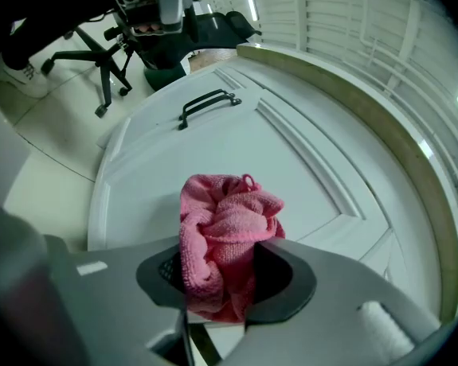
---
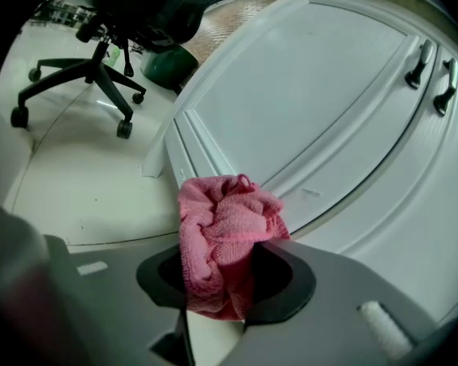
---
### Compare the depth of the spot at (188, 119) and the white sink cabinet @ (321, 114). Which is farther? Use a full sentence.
Given the spot at (188, 119) and the white sink cabinet @ (321, 114), the farther one from the lens is the spot at (188, 119).

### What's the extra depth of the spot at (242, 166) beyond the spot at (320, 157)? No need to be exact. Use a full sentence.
Relative to the camera, the spot at (242, 166) is deeper than the spot at (320, 157) by 5 cm.

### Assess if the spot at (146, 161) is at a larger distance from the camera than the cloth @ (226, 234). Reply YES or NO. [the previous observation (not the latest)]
YES

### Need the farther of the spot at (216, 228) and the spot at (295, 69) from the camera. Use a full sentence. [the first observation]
Of the spot at (216, 228) and the spot at (295, 69), the one farther from the camera is the spot at (295, 69).

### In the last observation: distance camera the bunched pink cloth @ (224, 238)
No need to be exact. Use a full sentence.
The estimated depth of the bunched pink cloth @ (224, 238) from the camera is 8 cm.

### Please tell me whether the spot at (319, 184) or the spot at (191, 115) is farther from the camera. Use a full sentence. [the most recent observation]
Of the spot at (319, 184) and the spot at (191, 115), the more remote from the camera is the spot at (191, 115).

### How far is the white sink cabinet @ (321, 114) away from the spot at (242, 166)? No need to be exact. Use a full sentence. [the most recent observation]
The direct distance between the white sink cabinet @ (321, 114) and the spot at (242, 166) works out to 9 cm.

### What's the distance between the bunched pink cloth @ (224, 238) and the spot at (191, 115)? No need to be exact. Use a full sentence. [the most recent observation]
The vector from the bunched pink cloth @ (224, 238) to the spot at (191, 115) has a length of 20 cm.

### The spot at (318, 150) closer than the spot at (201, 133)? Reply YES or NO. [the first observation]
YES

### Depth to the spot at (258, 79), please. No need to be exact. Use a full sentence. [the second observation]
In camera coordinates, the spot at (258, 79) has a depth of 12 cm.

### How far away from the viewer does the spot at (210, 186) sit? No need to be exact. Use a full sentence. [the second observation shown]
The spot at (210, 186) appears at a camera distance of 11 cm.

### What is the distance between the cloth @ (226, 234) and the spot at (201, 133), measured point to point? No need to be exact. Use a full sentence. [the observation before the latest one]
The estimated distance from the spot at (201, 133) to the cloth @ (226, 234) is 16 cm.

